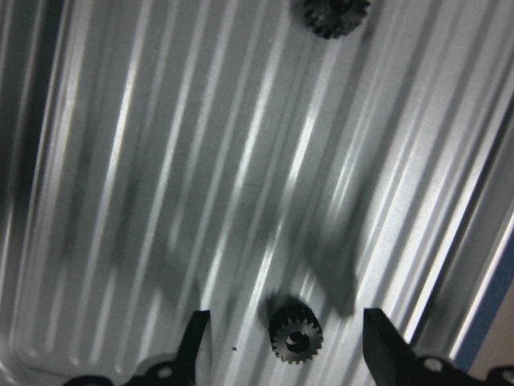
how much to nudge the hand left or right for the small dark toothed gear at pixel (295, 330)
0.3 cm right.
